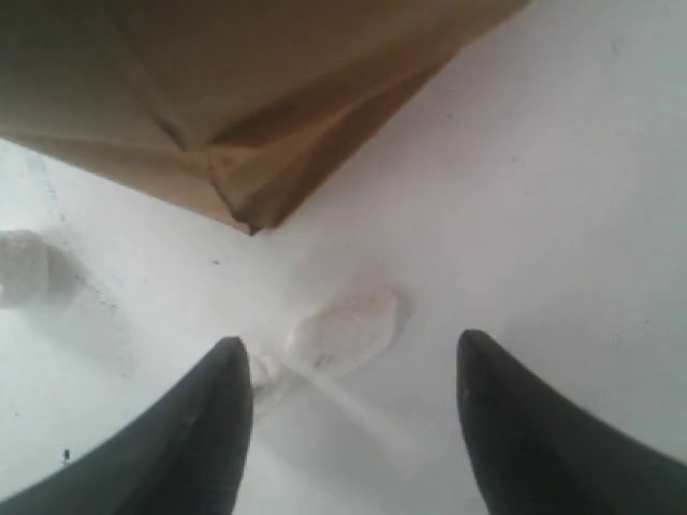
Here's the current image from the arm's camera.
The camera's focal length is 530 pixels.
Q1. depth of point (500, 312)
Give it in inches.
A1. 5.6 inches

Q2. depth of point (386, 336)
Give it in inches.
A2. 5.6 inches

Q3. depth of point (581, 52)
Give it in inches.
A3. 5.6 inches

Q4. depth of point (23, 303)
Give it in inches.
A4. 5.4 inches

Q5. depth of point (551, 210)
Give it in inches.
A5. 5.6 inches

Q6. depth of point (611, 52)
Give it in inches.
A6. 5.6 inches

